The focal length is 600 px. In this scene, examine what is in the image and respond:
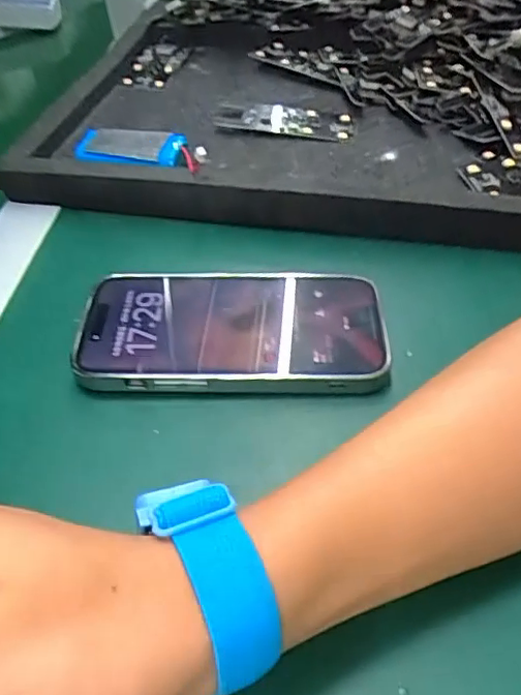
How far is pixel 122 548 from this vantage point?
15.9 centimetres

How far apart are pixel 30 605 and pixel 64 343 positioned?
0.636 ft

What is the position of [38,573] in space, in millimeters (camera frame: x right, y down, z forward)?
(-52, 53, 140)

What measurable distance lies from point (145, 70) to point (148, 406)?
363 mm

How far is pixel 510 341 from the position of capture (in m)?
0.23

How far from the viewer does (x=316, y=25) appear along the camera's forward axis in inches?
21.02

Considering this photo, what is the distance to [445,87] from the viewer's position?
0.45 meters

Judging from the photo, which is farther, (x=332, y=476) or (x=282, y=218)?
(x=282, y=218)

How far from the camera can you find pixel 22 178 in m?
0.39

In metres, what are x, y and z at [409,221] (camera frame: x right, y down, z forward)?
(0.087, -0.073, 0.354)

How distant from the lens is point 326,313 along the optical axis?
30.3 centimetres

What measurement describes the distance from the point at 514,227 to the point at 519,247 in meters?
0.01

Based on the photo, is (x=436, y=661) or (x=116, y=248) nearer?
(x=436, y=661)

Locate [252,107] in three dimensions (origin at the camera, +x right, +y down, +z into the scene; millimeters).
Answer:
(-6, -179, 457)

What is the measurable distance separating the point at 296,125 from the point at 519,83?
156 mm

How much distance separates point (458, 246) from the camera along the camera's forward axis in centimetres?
35.8

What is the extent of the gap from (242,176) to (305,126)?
99mm

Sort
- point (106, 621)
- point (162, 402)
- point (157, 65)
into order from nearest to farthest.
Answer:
point (106, 621) → point (162, 402) → point (157, 65)

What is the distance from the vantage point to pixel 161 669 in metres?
0.14

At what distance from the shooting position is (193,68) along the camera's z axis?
1.735 ft

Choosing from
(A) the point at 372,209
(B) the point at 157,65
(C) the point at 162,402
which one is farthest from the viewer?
(B) the point at 157,65

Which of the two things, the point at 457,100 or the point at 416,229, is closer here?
the point at 416,229
